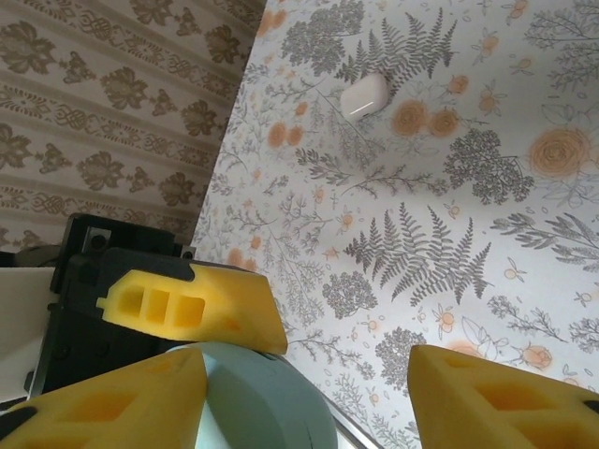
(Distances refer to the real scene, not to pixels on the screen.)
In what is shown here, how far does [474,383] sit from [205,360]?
6.8 centimetres

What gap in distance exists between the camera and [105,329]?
0.15 meters

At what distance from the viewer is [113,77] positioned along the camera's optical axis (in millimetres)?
577

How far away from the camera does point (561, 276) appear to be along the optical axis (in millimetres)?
277

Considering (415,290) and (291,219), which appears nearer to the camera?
(415,290)

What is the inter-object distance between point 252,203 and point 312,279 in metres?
0.17

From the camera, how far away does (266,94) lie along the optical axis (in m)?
0.58

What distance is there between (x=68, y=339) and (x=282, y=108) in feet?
1.53

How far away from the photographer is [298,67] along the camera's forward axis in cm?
53.5

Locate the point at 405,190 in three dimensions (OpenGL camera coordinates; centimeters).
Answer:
(10.8, 3.5, -38.2)

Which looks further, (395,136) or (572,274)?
(395,136)

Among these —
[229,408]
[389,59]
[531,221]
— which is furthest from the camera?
[389,59]

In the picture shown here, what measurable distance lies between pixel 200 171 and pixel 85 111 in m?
0.22

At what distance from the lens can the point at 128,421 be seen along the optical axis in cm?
6.0

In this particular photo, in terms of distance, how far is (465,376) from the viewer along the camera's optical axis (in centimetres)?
7.2

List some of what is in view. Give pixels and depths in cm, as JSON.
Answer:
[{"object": "floral table", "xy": [524, 234], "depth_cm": 29.9}]

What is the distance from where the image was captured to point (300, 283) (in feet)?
1.53

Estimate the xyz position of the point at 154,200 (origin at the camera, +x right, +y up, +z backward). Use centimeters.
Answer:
(-27.7, 4.4, -68.4)
